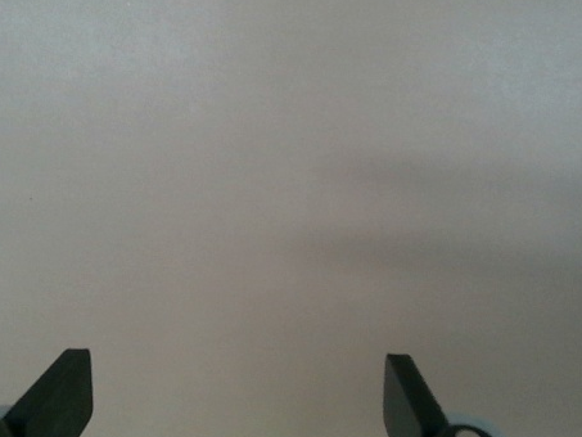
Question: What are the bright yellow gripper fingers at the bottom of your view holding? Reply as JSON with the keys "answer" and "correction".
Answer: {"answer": "nothing", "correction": "The gripper fingers are black, not bright yellow."}

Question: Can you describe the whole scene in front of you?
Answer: I see a plain greyish-beige surface filling almost the whole view, with faint, blurry shadows on the right side. Two dark gripper fingers poke in at the bottom, one on the left and one on the right, with nothing between them.

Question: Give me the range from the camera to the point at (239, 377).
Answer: Approx. 25.4 inches.

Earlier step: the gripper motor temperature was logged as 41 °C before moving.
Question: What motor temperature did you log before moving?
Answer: 41 °C

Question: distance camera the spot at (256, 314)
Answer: Approx. 24.7 inches.

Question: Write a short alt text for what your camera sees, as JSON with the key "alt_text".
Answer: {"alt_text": "Two dark gripper fingers at the bottom edge of the view, in front of a plain, pale surface with soft shadows."}

